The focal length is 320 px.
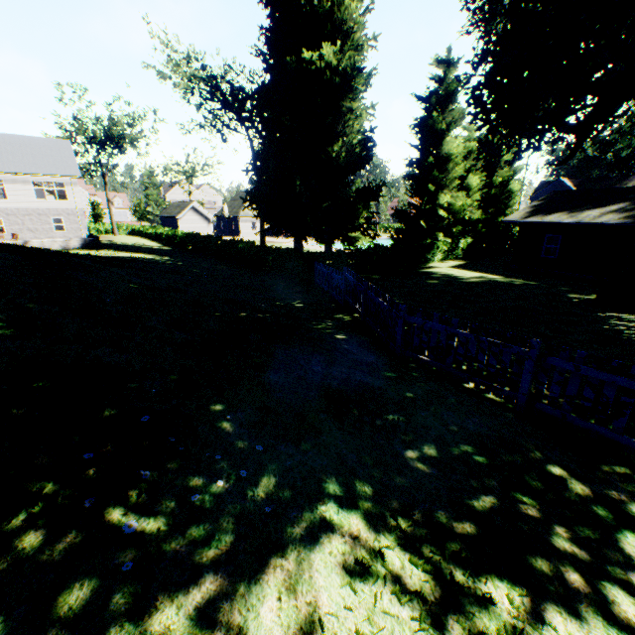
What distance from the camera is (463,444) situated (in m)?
4.31

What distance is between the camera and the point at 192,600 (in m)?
2.18

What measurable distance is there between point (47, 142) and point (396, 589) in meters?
51.9

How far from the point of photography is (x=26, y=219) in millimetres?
34094

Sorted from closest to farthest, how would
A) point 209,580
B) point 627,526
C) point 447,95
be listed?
point 209,580 → point 627,526 → point 447,95

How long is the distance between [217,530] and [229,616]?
65cm

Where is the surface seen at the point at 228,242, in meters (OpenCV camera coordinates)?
(-7.97, -6.72, 28.50)

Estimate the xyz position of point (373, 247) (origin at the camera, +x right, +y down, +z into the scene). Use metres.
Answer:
(4.08, -5.09, 23.11)

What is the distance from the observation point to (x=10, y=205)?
3309cm

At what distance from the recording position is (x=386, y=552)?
2.72 m

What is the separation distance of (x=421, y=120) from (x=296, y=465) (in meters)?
29.6

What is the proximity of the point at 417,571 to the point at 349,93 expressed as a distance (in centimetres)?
2957

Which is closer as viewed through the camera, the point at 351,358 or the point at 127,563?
the point at 127,563

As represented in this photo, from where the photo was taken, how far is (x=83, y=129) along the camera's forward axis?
158 feet

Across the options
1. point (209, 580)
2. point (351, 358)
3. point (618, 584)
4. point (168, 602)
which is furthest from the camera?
point (351, 358)

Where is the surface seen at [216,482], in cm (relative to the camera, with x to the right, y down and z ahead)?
(-100, 164, 316)

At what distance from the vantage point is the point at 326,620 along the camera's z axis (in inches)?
86.0

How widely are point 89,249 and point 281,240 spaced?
25824 millimetres

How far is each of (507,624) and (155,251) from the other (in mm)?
37830

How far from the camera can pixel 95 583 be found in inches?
87.6

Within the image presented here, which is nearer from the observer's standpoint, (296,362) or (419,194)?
(296,362)

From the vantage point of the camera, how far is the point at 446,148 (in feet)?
87.9

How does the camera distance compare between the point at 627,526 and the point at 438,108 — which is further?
the point at 438,108
